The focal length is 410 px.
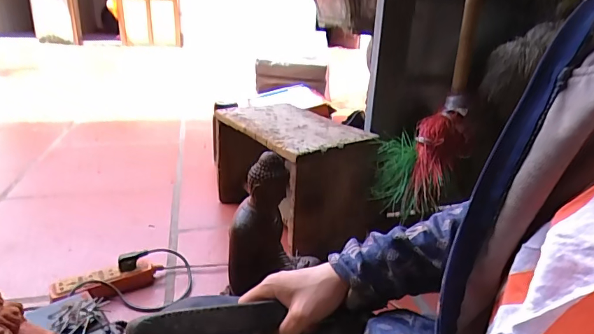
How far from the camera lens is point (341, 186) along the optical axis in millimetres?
925

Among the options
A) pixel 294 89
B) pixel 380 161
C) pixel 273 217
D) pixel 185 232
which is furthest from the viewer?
pixel 294 89

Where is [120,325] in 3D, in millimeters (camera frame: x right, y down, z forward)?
(-280, 253, 652)

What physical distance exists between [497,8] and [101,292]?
3.795 ft

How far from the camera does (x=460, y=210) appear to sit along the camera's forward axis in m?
0.43

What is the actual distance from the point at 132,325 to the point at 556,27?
104.5 cm

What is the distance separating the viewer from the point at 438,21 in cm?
103.4

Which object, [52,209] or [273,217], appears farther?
[52,209]

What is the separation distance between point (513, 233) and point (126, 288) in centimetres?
77.3

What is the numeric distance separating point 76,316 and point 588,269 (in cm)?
68.5

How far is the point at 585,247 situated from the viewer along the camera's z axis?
0.689 feet

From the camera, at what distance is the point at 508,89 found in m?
0.96

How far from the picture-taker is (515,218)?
25.4 centimetres

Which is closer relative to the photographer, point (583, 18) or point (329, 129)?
point (583, 18)

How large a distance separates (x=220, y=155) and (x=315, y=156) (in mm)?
370

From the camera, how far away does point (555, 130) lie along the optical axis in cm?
23.3

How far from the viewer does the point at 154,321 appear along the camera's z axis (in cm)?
36.3

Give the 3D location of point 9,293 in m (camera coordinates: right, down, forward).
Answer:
(-0.576, 0.254, 0.822)

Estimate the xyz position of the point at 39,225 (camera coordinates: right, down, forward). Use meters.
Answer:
(-0.636, 0.144, 1.015)

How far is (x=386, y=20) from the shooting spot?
3.243 ft

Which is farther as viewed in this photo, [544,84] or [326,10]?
[326,10]

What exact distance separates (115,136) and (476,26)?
51.94 inches

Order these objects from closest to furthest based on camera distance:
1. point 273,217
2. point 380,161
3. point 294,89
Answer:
point 273,217 → point 380,161 → point 294,89
